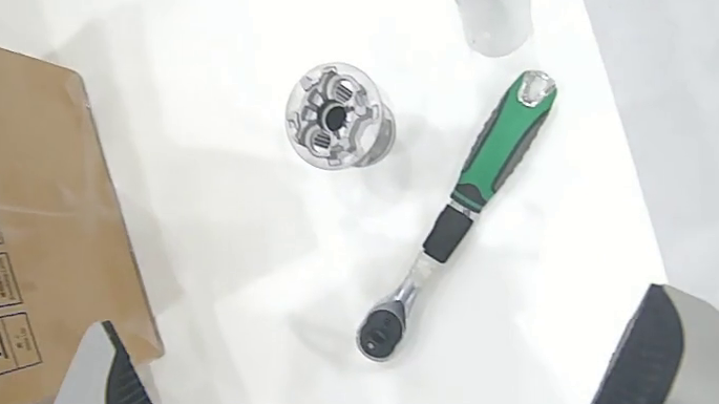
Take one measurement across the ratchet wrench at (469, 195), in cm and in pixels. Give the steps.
Actual span ≈ 20.1 cm
Endpoints: (371, 357), (545, 72)
Span in the image = sqrt((545 - 371)^2 + (357 - 72)^2) = 334 px
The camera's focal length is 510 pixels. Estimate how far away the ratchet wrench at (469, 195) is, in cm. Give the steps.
Distance from the camera = focal length * actual span / span in the image = 510 * 20.1 / 334 = 30.7 cm
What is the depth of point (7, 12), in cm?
41.0
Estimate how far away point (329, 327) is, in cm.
36.7
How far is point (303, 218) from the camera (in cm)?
36.1
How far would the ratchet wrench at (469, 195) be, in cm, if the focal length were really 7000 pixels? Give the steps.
Distance from the camera = focal length * actual span / span in the image = 7000 * 20.1 / 334 = 421.3 cm
